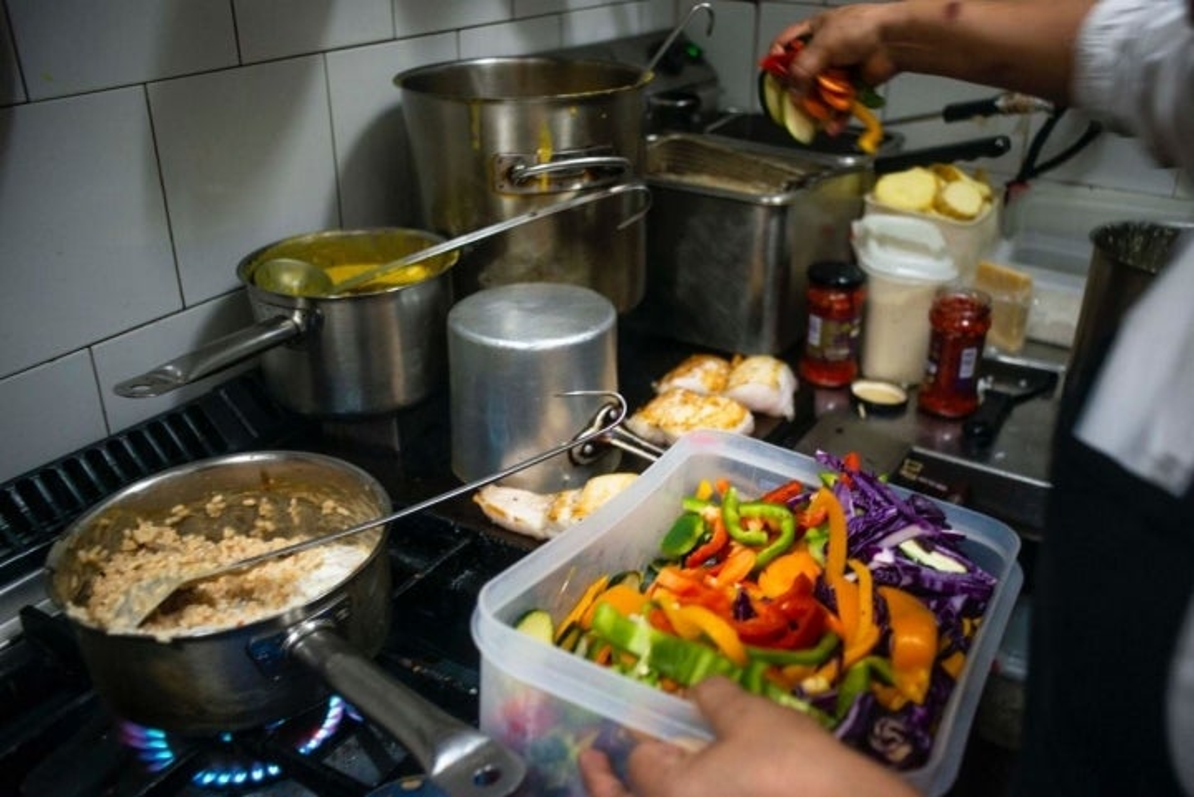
what is distance of the stainless steel container seen at 531,166 to the camera
Round it. 5 ft
I want to know how far the aluminum pot seen at 334,330 is from the camera. Round it. 5 ft
how far away is the raw chicken breast seen at 548,504 from the camera in this shot
Round it. 5 ft
Need depth of the spot at pixel 461,333 from the camera. Round it. 5 ft
From where this photo was taken, how far away is the spot at pixel 350,83? Round it. 5 ft
